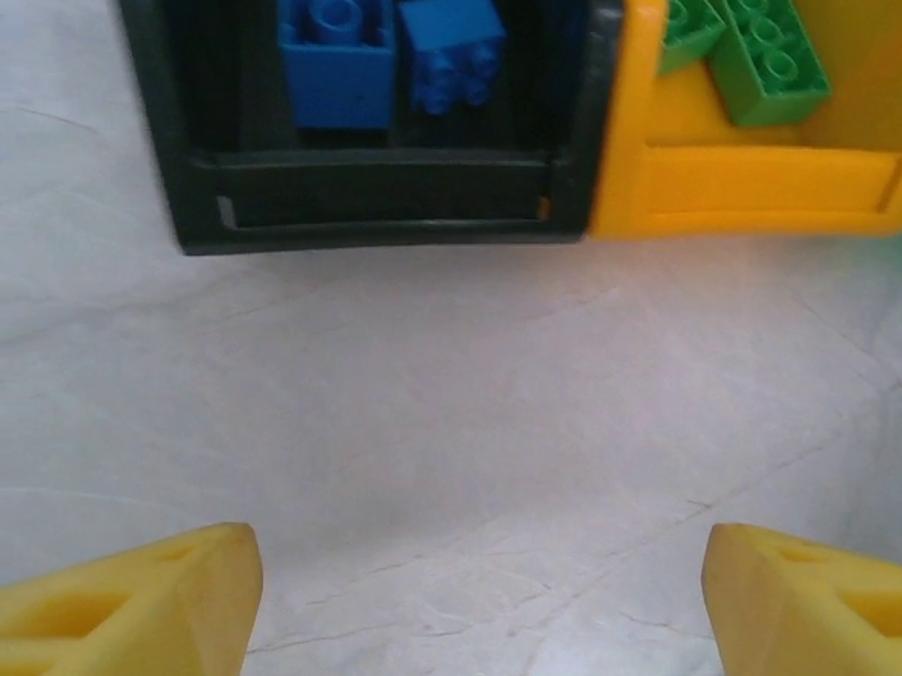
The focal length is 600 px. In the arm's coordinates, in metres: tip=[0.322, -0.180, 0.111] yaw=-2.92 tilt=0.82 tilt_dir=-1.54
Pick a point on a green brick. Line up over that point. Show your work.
Green brick: at (768, 72)
Where the gripper would land: (419, 553)
Error right in the picture ~ 0.126 m
Error up in the picture ~ 0.171 m
Picture right, in the arm's axes = (cos(yaw), sin(yaw)) = (cos(-2.92), sin(-2.92)) = (-0.976, -0.220)
Picture up, in the arm's axes = (-sin(yaw), cos(yaw)) = (0.220, -0.976)
Move = error right * picture right + error up * picture up = 0.126 * (-0.976, -0.220) + 0.171 * (0.220, -0.976) = (-0.085, -0.195) m
Target = tip + move = (0.322, -0.180) + (-0.085, -0.195) = (0.237, -0.375) m
Distance to move = sqrt((-0.085)**2 + (-0.195)**2) = 0.213 m
Lined up already (within 0.02 m)? 0.213 >= 0.02, so no
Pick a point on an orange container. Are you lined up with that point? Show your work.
Orange container: at (860, 166)
Where the gripper would land: (419, 553)
Error right in the picture ~ 0.136 m
Error up in the picture ~ 0.117 m
Picture right, in the arm's axes = (cos(yaw), sin(yaw)) = (cos(-2.92), sin(-2.92)) = (-0.976, -0.220)
Picture up, in the arm's axes = (-sin(yaw), cos(yaw)) = (0.220, -0.976)
Move = error right * picture right + error up * picture up = 0.136 * (-0.976, -0.220) + 0.117 * (0.220, -0.976) = (-0.107, -0.144) m
Target = tip + move = (0.322, -0.180) + (-0.107, -0.144) = (0.215, -0.324) m
Distance to move = sqrt((-0.107)**2 + (-0.144)**2) = 0.179 m
Lined up (within 0.02 m)? 0.179 >= 0.02, so no
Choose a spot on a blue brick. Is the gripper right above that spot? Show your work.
Blue brick: at (336, 9)
Where the gripper would land: (419, 553)
Error right in the picture ~ -0.034 m
Error up in the picture ~ 0.156 m
Picture right, in the arm's axes = (cos(yaw), sin(yaw)) = (cos(-2.92), sin(-2.92)) = (-0.976, -0.220)
Picture up, in the arm's axes = (-sin(yaw), cos(yaw)) = (0.220, -0.976)
Move = error right * picture right + error up * picture up = -0.034 * (-0.976, -0.220) + 0.156 * (0.220, -0.976) = (0.068, -0.145) m
Target = tip + move = (0.322, -0.180) + (0.068, -0.145) = (0.390, -0.325) m
Distance to move = sqrt(0.068**2 + (-0.145)**2) = 0.160 m
Lined up (within 0.02 m)? 0.160 >= 0.02, so no
